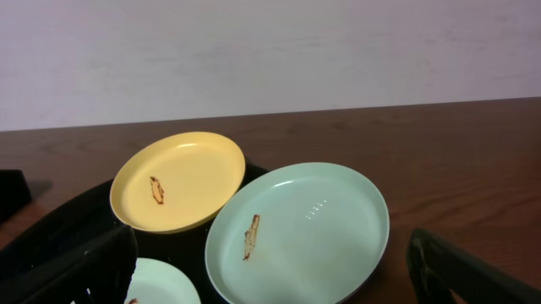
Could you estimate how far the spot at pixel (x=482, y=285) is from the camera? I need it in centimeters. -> Depth: 6.5 cm.
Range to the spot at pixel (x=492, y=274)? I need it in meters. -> Estimated at 0.065 m.
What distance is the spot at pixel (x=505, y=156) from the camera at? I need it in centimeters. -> 39.4 cm, roughly.
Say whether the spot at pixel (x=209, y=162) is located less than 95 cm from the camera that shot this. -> yes
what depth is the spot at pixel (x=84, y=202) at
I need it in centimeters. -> That's 38.5 cm.
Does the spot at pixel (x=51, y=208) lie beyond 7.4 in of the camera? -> yes
